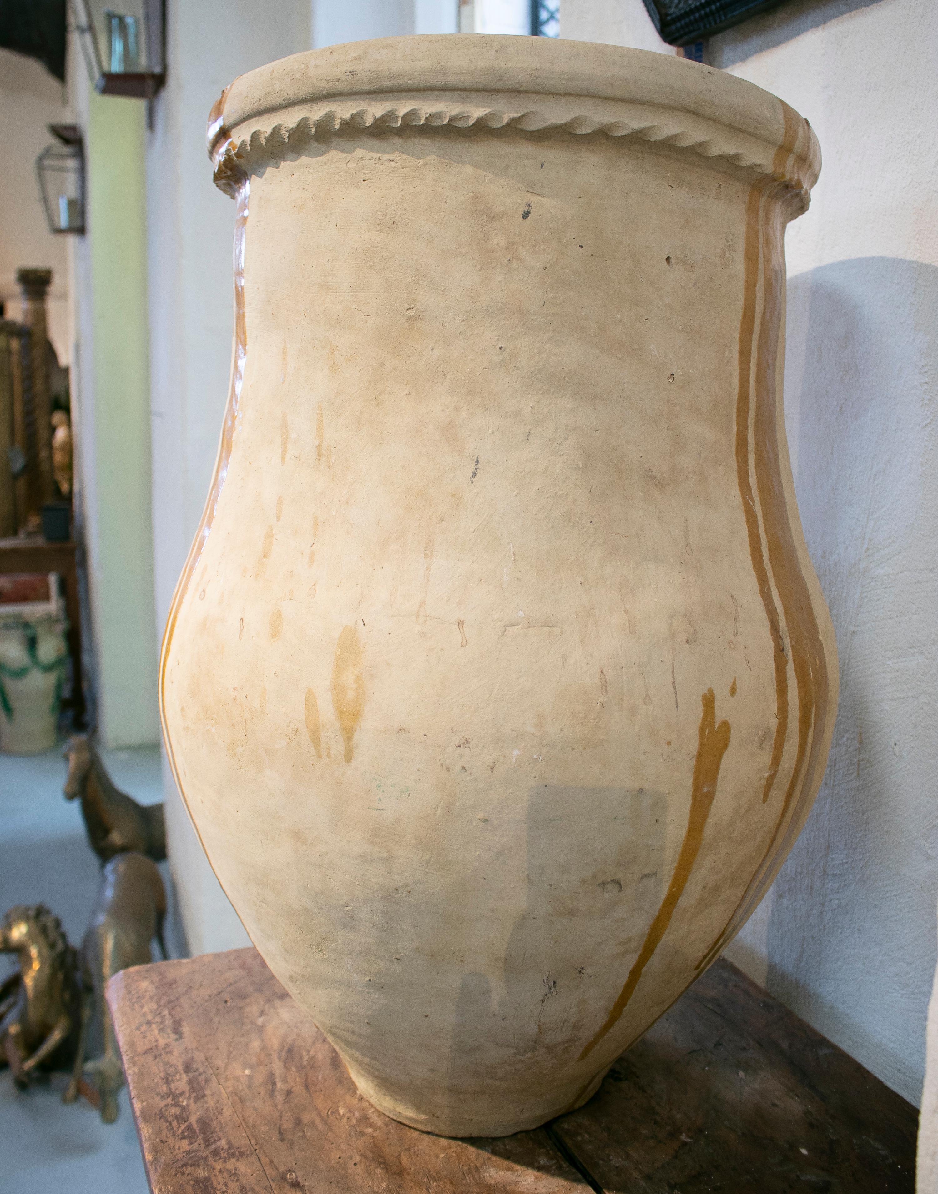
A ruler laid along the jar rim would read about 0.5 meters.
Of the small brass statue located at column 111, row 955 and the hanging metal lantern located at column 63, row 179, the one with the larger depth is the hanging metal lantern.
